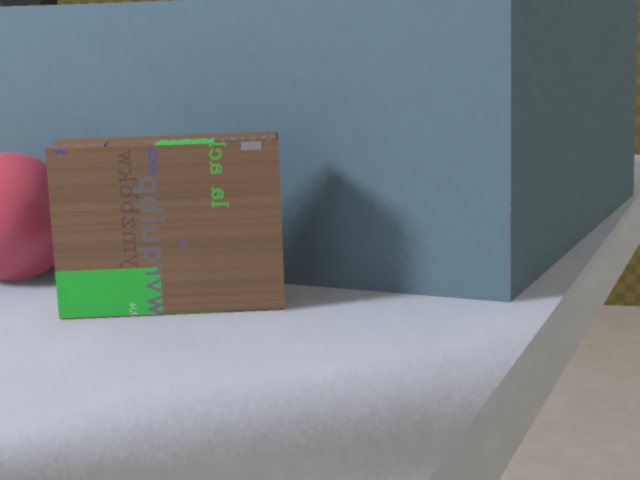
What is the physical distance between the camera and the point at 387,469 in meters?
0.29

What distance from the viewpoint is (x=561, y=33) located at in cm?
49.6

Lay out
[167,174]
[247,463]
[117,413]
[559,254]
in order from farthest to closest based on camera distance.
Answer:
[559,254], [167,174], [117,413], [247,463]

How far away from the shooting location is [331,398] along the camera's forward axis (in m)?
0.34

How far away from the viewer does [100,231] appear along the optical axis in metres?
0.44

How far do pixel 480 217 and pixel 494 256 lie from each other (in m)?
0.02

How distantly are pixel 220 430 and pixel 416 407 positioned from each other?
0.06 metres

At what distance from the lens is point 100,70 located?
50.8 centimetres

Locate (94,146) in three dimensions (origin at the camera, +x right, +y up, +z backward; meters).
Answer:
(-0.085, 0.035, -0.430)

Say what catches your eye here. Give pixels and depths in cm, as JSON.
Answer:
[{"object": "box", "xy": [166, 224], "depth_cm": 43.7}]

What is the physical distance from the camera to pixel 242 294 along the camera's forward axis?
0.44 meters

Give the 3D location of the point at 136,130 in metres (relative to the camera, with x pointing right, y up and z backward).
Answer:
(-0.081, 0.048, -0.506)

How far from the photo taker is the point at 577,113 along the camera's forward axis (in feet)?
1.75

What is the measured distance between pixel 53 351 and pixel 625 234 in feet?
1.09

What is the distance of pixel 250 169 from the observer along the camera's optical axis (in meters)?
0.43

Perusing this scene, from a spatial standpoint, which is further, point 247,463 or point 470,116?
point 470,116

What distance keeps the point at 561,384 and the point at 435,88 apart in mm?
2842

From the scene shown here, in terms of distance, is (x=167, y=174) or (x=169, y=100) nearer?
(x=167, y=174)
